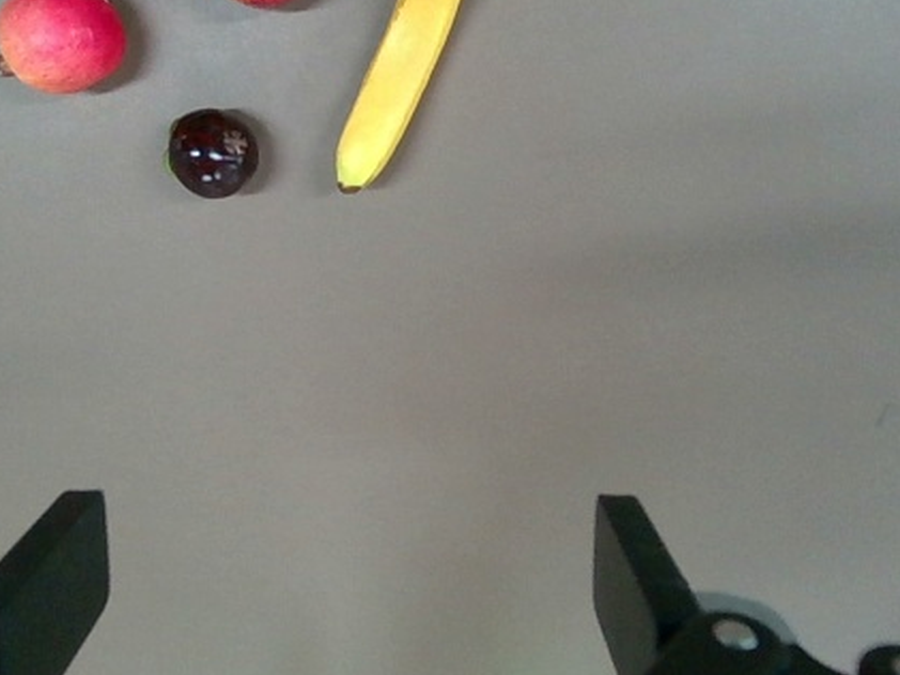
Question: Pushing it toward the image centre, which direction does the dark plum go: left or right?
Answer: right

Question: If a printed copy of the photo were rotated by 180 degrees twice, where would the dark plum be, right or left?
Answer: left

